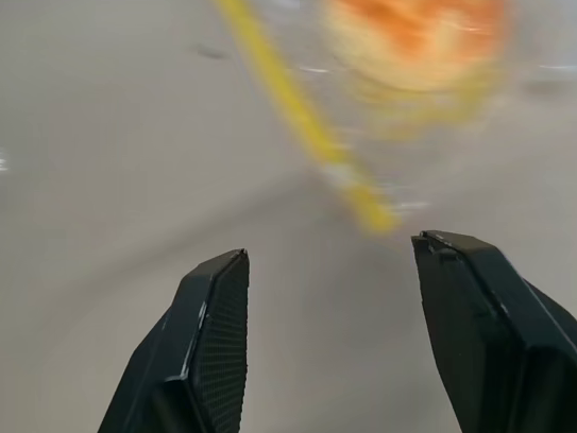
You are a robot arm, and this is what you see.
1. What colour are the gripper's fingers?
The gripper's fingers are black.
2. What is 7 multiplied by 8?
7 multiplied by 8 is 56.
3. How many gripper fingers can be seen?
Two fingers.
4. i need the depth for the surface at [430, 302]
about 8.6 cm
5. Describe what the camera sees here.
Two dark gripper fingers reach in from the bottom of the view over a plain greyish surface. Beyond them is a blurry, clear plastic package with a yellow edge and something orange and cream-coloured showing in it.
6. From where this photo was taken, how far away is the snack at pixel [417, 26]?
about 20.3 cm
